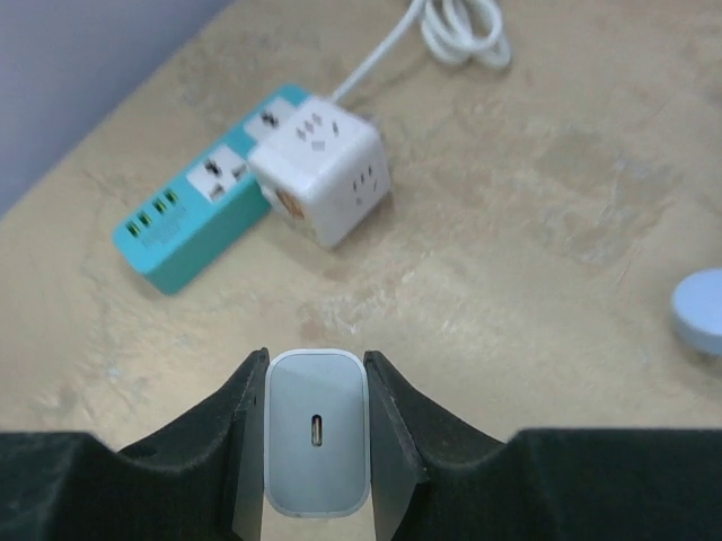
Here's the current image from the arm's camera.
The distance between the lens and the point at (44, 158) is thirty-nine centimetres.
Looking through the camera, the white USB-C charger plug @ (317, 451) is about twelve centimetres away.
The point at (45, 278) appears at a camera distance of thirty-three centimetres.
Measured from the camera, the point at (389, 387) is eleven centimetres away.
Straight-line distance, the point at (389, 387) to the white USB-C charger plug @ (317, 451): three centimetres.
Of the point at (284, 307) and the point at (12, 299), the shallower in depth is the point at (284, 307).
The point at (287, 194) lies at roughly twenty-six centimetres from the camera.
The depth of the point at (557, 224) is twenty-eight centimetres.
